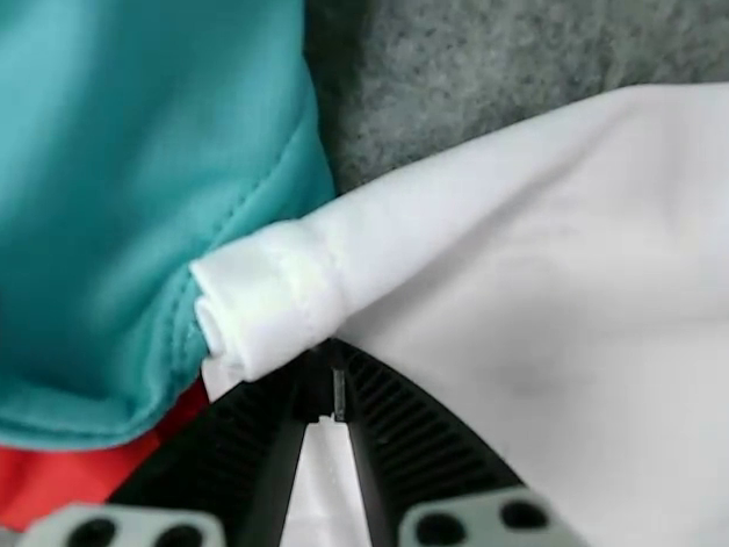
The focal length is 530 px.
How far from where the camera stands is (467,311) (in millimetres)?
120

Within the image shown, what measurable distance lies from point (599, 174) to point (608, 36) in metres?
0.027

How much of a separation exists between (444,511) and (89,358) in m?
0.060

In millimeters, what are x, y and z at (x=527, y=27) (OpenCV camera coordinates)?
(32, -49, 105)

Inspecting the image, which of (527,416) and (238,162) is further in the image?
(527,416)

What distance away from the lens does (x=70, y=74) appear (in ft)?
0.216

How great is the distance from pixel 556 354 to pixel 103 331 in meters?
0.096

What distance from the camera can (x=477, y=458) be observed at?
0.086 m

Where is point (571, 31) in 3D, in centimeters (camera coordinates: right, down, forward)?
(4.1, -4.8, 10.6)

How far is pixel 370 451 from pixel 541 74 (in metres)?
0.080

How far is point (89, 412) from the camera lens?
0.084 meters

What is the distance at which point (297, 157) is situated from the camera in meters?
0.090

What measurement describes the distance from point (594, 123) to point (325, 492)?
0.104 m

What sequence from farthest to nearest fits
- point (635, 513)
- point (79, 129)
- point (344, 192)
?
point (635, 513)
point (344, 192)
point (79, 129)

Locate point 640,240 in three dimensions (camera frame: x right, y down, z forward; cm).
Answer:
(5.9, -0.7, 11.5)

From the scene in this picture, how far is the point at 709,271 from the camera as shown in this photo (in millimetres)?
118

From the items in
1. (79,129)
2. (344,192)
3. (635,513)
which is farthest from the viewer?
(635,513)

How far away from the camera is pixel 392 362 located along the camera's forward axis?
123mm

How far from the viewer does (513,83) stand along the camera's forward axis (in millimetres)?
108

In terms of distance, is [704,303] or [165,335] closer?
[165,335]

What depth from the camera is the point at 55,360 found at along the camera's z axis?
3.22 inches

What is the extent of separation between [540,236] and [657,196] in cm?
2.5

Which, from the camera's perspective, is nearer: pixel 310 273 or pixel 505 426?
pixel 310 273
